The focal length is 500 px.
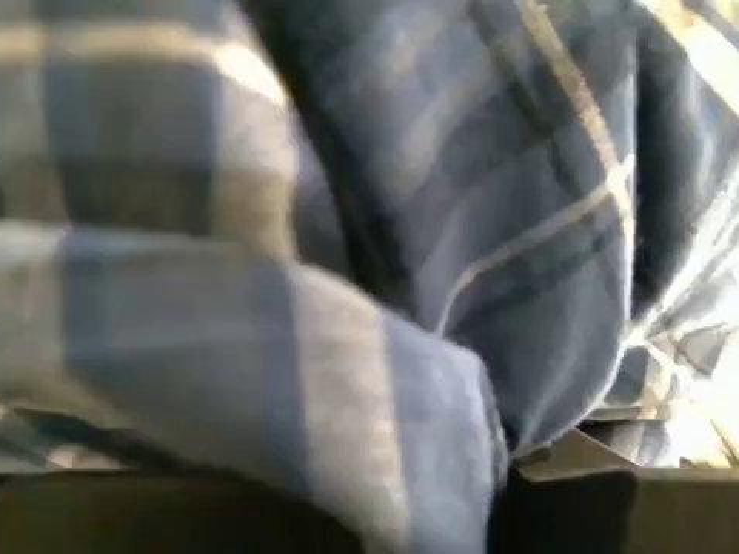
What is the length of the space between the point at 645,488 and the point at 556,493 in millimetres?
14

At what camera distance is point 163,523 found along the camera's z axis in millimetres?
36

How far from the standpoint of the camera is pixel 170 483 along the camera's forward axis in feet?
0.12

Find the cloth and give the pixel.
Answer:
(451,416)

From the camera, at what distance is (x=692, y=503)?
0.04 metres

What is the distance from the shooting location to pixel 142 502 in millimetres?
35

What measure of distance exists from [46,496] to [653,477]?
4.3 cm

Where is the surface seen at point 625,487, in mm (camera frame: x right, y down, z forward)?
(19, 16, 38)

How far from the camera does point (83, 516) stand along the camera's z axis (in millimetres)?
35

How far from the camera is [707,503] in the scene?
35 mm

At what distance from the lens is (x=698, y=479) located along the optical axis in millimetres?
34

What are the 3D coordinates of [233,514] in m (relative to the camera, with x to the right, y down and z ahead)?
(-0.010, 0.017, 0.035)

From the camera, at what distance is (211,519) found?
0.04 meters

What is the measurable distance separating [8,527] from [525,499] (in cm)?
4.7
